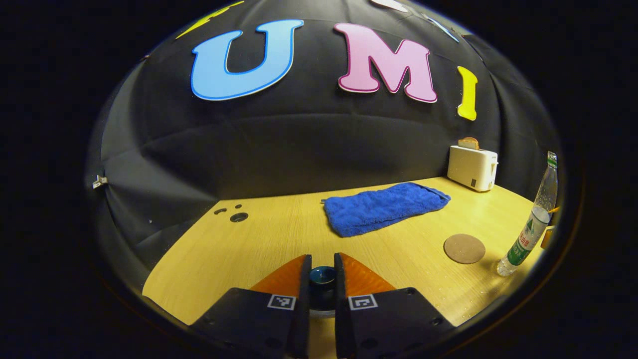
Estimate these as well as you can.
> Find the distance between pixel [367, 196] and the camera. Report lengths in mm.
roughly 417 mm
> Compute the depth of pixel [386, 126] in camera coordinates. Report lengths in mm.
roughly 402 mm
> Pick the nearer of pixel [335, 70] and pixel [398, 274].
pixel [398, 274]
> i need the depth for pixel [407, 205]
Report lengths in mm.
roughly 365 mm
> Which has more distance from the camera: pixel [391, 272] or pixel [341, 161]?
pixel [341, 161]
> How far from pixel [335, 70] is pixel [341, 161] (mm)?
roughly 291 mm
